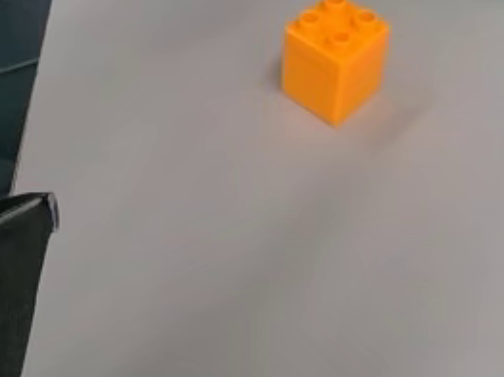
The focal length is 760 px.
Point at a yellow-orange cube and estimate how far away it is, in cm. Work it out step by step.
Location: (333, 56)
Edge pixels: (306, 107), (359, 7)
Size in the image = √((359 − 306)² + (107 − 7)²) = 113 px
True size ≈ 4.6 cm
Depth = focal length × true size / size in the image = 760 × 4.6 / 113 = 30.9 cm
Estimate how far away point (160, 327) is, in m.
0.253
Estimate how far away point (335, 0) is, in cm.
30.6
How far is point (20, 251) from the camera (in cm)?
8.9
